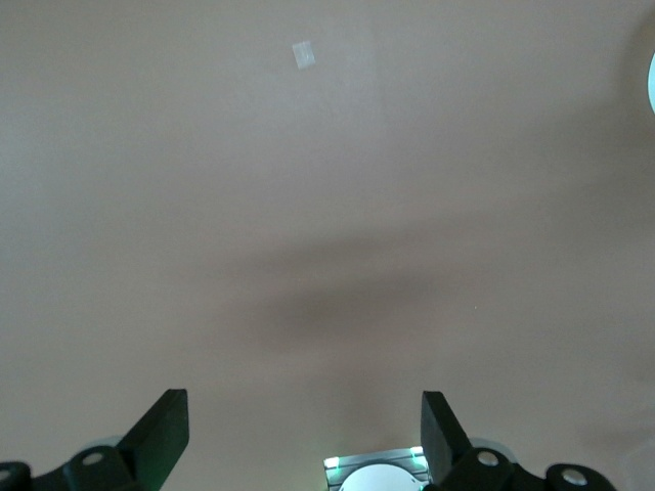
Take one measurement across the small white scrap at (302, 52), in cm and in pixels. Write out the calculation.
Real size: about 3.1 cm
Opposite edges: (300, 43), (307, 67)
Apparent size = sqrt((307 - 300)^2 + (67 - 43)^2) = 25 px
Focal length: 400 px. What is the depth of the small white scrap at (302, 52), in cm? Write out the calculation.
Distance from the camera = focal length * real size / apparent size = 400 * 3.1 / 25 = 49.6 cm
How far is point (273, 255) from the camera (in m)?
0.59
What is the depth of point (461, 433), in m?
0.12
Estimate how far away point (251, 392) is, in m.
0.65
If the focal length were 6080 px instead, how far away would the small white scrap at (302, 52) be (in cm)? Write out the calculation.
Distance from the camera = focal length * real size / apparent size = 6080 * 3.1 / 25 = 753.9 cm
